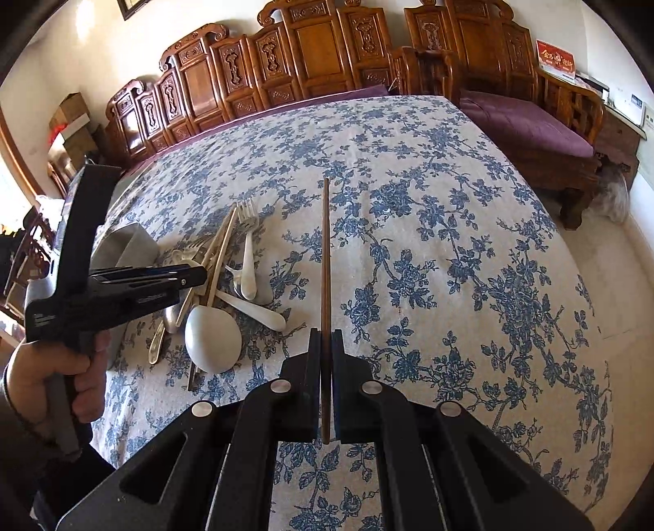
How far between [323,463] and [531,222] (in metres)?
0.300

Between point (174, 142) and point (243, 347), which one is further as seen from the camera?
point (174, 142)

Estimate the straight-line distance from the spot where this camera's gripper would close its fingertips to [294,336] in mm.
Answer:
71

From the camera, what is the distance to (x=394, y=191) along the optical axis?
27.2 cm

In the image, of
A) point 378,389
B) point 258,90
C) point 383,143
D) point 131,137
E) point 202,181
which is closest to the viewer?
point 378,389

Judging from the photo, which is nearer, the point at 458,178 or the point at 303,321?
the point at 303,321

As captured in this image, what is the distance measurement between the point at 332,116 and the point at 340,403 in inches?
22.13

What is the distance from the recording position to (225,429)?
0.064m

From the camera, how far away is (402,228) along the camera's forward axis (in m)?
0.236

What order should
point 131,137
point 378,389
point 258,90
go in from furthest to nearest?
point 131,137
point 258,90
point 378,389

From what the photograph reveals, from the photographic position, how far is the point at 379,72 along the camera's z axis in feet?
2.922

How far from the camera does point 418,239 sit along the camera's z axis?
224 millimetres

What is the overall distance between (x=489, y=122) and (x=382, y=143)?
52.0cm

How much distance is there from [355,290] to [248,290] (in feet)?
0.294

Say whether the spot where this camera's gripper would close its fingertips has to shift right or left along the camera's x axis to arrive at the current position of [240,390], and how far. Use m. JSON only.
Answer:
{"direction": "left", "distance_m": 0.067}

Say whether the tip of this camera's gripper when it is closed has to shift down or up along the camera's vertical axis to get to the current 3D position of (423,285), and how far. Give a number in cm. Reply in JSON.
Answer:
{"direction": "up", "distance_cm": 2.9}

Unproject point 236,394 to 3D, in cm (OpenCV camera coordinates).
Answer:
(-7.0, 9.3, 17.4)

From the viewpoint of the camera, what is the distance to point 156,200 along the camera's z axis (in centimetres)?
43.0

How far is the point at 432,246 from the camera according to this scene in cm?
21.6

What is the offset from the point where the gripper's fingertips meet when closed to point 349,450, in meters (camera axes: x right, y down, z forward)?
(0.015, 0.077, 0.006)

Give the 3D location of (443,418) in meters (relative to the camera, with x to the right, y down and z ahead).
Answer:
(0.036, 0.043, 0.061)

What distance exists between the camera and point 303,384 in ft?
0.276

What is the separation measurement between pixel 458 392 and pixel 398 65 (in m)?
1.007

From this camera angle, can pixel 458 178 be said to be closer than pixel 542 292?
No

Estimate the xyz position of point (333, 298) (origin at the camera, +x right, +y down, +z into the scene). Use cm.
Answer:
(0.7, 1.9, 20.7)

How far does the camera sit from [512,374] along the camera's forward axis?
0.438 ft

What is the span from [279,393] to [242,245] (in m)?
0.225
